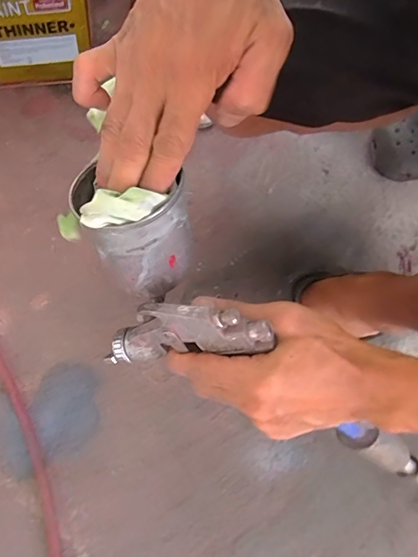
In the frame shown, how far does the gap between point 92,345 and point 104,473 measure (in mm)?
155

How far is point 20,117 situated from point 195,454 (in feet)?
1.82

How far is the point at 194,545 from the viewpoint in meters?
0.51

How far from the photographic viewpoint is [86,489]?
49.1 centimetres

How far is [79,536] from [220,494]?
0.17 metres

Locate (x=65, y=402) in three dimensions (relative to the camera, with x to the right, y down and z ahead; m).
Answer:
(-0.189, 0.160, 0.508)

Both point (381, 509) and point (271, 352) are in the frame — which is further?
point (381, 509)

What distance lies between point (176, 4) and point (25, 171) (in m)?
0.42

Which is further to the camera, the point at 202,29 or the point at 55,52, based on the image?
the point at 55,52

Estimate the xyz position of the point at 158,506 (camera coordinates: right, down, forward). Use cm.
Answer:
(-6.8, 27.3, 50.9)

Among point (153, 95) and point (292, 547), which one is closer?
point (153, 95)

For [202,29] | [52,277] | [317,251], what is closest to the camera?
[202,29]

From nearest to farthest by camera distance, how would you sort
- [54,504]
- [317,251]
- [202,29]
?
[202,29]
[54,504]
[317,251]

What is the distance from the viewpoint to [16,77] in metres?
0.58

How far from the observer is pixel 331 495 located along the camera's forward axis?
1.785ft

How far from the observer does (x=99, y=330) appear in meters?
0.54

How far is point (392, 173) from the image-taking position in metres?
0.65

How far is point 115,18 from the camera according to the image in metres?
0.67

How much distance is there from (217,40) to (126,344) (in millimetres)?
226

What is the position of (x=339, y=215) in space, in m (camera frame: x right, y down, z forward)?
(0.169, -0.092, 0.637)

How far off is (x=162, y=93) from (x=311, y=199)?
0.42 metres

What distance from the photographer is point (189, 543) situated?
50.6cm

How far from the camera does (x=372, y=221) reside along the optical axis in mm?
646
